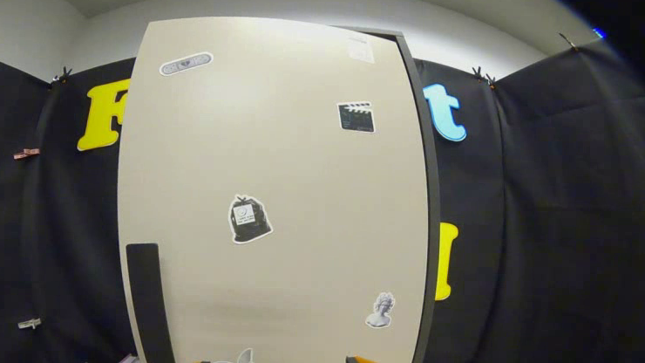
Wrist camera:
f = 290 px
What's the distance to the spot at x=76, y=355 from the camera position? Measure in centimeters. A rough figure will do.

46 centimeters

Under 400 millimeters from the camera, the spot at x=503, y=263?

no

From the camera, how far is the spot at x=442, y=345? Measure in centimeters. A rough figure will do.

86 centimeters

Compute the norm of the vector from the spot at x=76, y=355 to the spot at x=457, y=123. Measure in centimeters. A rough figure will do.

162 centimeters

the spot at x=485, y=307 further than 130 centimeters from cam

no

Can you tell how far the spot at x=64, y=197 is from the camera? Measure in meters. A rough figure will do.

0.58 meters

